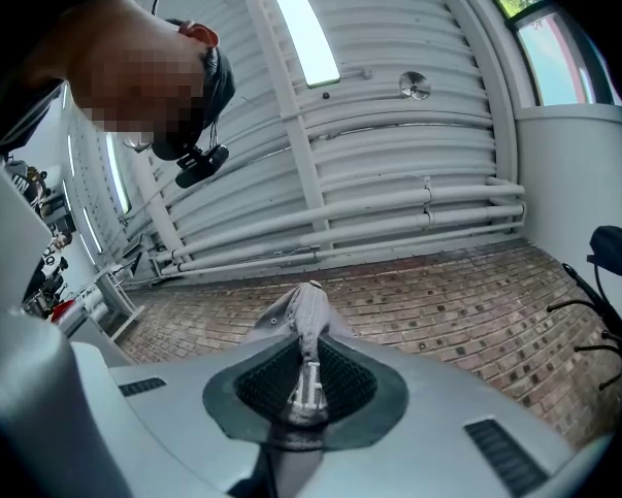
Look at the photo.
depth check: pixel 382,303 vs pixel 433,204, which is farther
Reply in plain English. Of pixel 382,303 and pixel 433,204, the one with the larger depth is pixel 433,204.
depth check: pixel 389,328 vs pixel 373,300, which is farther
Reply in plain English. Of pixel 389,328 and pixel 373,300, the one with the larger depth is pixel 373,300.
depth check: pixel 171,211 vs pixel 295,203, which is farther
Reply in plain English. Of pixel 171,211 and pixel 295,203, the one with the larger depth is pixel 171,211.
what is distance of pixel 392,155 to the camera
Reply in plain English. Pixel 392,155 is at a depth of 1.07 m.
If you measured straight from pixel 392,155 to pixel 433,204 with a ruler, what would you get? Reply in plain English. Going straight from pixel 392,155 to pixel 433,204 covers 0.50 m.
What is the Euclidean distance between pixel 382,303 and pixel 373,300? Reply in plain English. A straight line from pixel 382,303 to pixel 373,300 would be 0.05 m long.
